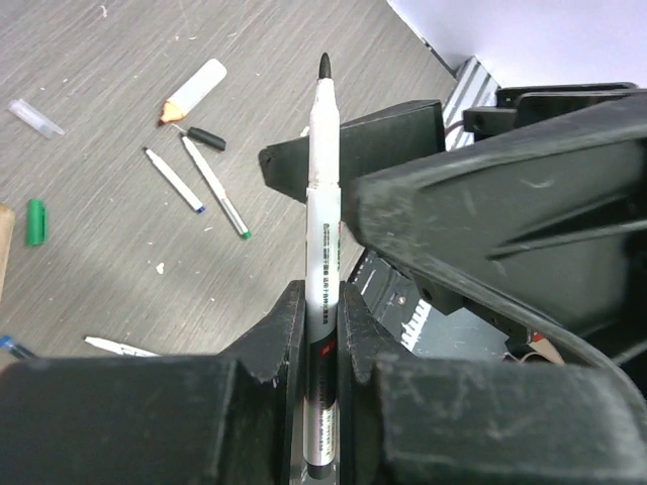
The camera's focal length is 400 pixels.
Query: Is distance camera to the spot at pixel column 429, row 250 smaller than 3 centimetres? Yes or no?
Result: no
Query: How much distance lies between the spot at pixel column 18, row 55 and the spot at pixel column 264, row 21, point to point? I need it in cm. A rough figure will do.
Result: 27 centimetres
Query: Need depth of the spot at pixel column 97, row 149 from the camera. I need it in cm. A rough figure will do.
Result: 39 centimetres
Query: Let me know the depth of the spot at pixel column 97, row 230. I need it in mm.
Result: 381 millimetres
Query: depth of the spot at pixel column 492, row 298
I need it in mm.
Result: 89 millimetres
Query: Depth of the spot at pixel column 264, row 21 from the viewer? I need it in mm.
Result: 494 millimetres
